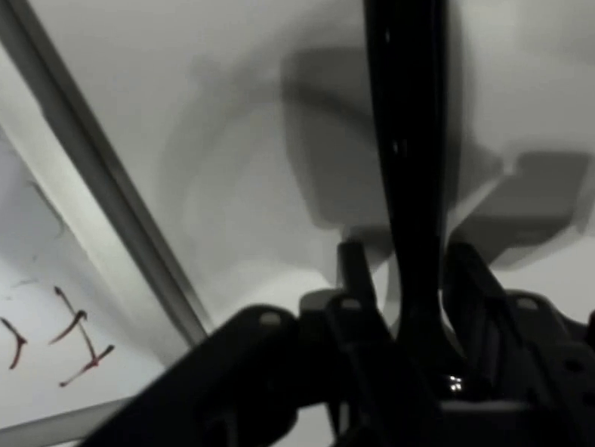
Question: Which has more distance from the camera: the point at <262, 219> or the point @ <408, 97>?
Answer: the point at <262, 219>

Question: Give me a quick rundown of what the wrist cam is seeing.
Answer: Dark gripper fingers at the bottom are around a long, glossy black object that runs up out of the top of the frame. Behind it is a pale surface with several soft shadows. On the left there's a metallic-looking frame edge and a white surface with dark reddish handwritten marks.

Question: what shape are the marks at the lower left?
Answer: They're short, thin strokes, some of them crossing or joining at angles.

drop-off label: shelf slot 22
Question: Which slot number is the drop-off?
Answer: Slot 22

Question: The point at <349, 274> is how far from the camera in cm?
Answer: 14.7 cm

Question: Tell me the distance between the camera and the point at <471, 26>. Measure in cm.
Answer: 12.8 cm

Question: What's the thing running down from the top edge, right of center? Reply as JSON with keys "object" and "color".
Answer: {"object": "long, smooth, glossy bar-like item", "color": "black"}

